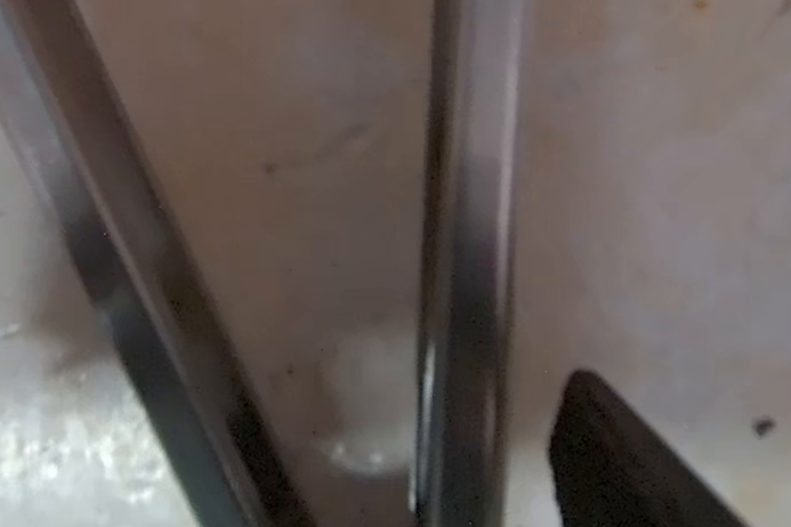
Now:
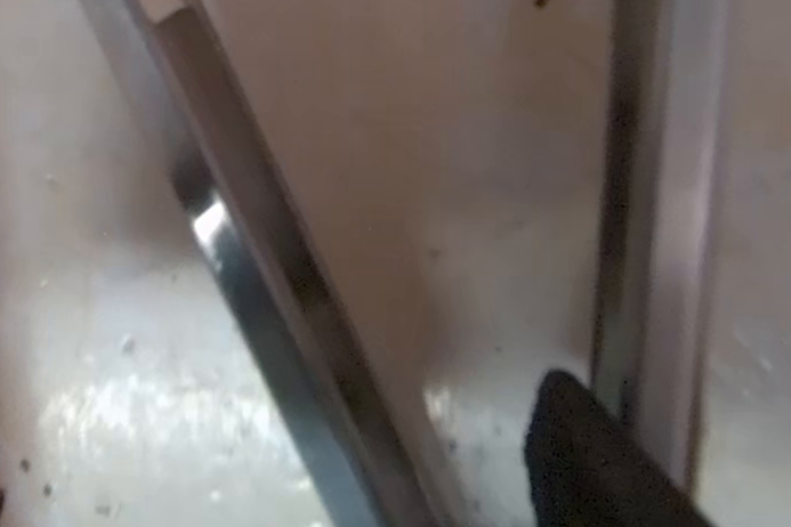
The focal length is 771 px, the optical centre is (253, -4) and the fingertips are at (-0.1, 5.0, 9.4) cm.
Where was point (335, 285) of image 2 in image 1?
[169, 205]
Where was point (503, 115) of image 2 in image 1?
[336, 24]
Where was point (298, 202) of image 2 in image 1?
[132, 118]
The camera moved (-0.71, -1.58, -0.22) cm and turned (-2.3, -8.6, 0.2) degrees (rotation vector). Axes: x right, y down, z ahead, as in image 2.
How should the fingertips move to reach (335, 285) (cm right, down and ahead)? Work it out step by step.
In image 1: (169, 205)
Lens distortion: small
With the camera's turn undone = (169, 205) rotated by (2.3, 8.6, -0.2) degrees = (286, 171)
Shift in y = 171 − 285 = -114 px
Pixels from centre = 171 − (-4) = 175 px
Depth = (focal length × move down − pixels from centre × move ahead) / shift = (771 × (-1.58) − 175 × (-0.22)) / (-114) = (-1218.18 − (-38.5)) / (-114) = -1179.68 / (-114) = 10.3 cm
Right of the camera ≈ 1.1 cm
Down from the camera ≈ 3.7 cm
Offset = (right, down, depth) − fingertips = (1.1, 3.7, 10.3) − (-0.1, 5.0, 9.4) = (1.2, -1.3, 0.9) cm
Between the fingers? maybe
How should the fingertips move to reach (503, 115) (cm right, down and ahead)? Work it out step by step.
In image 1: (336, 24)
Lens distortion: small
With the camera's turn undone = (336, 24) rotated by (2.3, 8.6, -0.2) degrees = (456, -7)
Shift in y = -7 − 115 = -122 px
Pixels from centre = -7 − (-4) = -3 px
Depth = (focal length × move down − pixels from centre × move ahead) / shift = (771 × (-1.58) − (-3) × (-0.22)) / (-122) = (-1218.18 − 0.66) / (-122) = -1218.84 / (-122) = 10.0 cm
Right of the camera = (x − centre x) × depth / focal length = (503 − 253) × 10.0 / 771 = 3.2 cm
Down from the camera = (y − centre y) × depth / focal length = (115 − (-4)) × 10.0 / 771 = 1.5 cm
Offset = (right, down, depth) − fingertips = (3.2, 1.5, 10.0) − (-0.1, 5.0, 9.4) = (3.3, -3.5, 0.6) cm
Between the fingers? no
